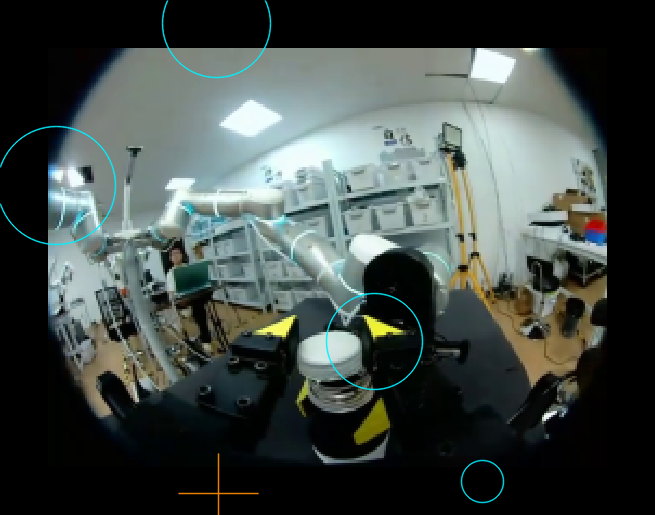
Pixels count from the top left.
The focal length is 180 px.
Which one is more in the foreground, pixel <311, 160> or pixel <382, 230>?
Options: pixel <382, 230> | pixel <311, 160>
pixel <382, 230>
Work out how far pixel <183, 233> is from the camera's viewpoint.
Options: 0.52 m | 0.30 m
0.52 m
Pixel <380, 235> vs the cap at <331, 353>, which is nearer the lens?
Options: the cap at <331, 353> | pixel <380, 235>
the cap at <331, 353>
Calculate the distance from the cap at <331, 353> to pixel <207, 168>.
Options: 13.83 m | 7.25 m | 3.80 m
3.80 m
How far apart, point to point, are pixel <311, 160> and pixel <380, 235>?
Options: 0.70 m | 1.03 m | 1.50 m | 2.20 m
1.50 m
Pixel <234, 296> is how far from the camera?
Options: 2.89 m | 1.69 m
2.89 m
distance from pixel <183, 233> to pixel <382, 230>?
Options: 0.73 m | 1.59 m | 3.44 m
1.59 m
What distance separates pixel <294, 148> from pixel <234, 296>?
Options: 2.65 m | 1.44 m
2.65 m
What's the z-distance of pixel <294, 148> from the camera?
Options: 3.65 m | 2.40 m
2.40 m
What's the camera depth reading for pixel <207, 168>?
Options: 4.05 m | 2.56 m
2.56 m
